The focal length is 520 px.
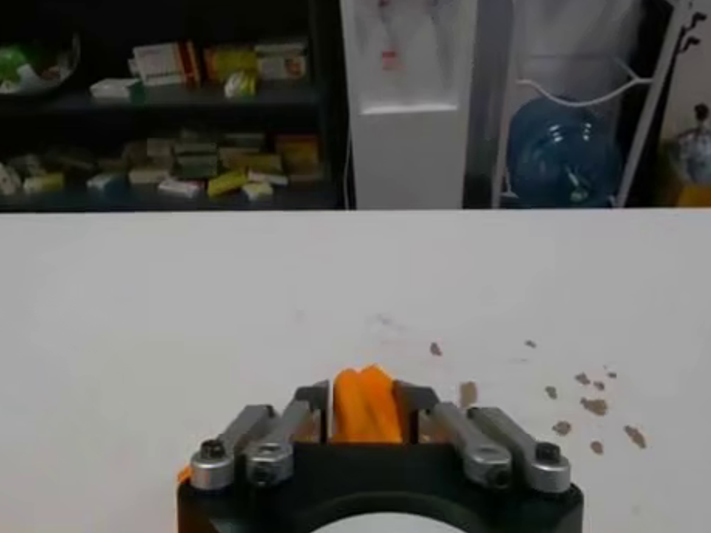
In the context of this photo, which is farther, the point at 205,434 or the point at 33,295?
the point at 33,295

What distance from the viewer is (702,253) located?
0.994ft

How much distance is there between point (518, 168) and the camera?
1404 millimetres

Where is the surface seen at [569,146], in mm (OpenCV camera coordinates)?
(545, -306, 1330)

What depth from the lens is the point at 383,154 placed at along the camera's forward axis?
134.7 centimetres

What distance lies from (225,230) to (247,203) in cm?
127.1

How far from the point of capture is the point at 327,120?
4.610ft

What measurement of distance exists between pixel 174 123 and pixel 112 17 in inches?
13.63

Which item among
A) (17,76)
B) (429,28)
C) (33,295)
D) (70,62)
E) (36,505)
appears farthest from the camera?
(70,62)

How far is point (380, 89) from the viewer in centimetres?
125.2

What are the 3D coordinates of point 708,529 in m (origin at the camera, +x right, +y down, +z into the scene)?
(0.130, 0.097, 0.190)

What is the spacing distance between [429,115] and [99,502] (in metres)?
1.20

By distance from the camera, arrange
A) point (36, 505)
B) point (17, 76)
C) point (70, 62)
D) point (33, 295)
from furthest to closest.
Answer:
point (70, 62) → point (17, 76) → point (33, 295) → point (36, 505)

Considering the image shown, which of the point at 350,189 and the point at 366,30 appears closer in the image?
the point at 366,30

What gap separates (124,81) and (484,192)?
46.32 inches

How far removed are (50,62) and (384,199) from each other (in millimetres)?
1103

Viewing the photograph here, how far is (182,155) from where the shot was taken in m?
1.67

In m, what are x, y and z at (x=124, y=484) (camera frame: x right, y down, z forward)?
(-0.101, 0.095, 0.217)

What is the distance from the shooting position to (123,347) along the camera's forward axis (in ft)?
0.92

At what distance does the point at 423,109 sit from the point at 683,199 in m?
0.76

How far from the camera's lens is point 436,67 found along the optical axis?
47.94 inches

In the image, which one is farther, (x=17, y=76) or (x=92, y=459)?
(x=17, y=76)

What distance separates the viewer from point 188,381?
0.26m
